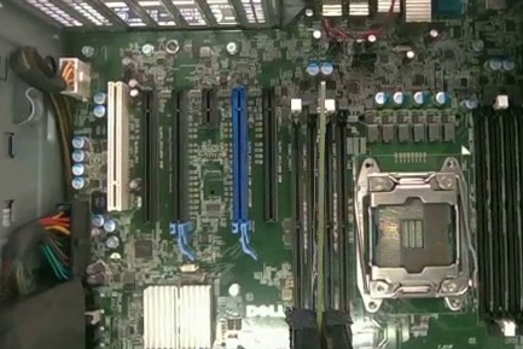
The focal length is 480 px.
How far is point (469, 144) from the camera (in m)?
0.327
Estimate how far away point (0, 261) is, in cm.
25.6
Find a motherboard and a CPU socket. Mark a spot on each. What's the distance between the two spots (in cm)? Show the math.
Motherboard: pixel (196, 155), depth ≈ 32.7 cm
CPU socket: pixel (413, 242), depth ≈ 32.1 cm
Offset across the image ≈ 15.9 cm
Depth offset = 32.7 - 32.1 = 0.6 cm
Total distance = √(offset across the image² + depth offset²) = √(15.9² + 0.6²) = 15.9 cm
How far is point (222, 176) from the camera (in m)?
0.326
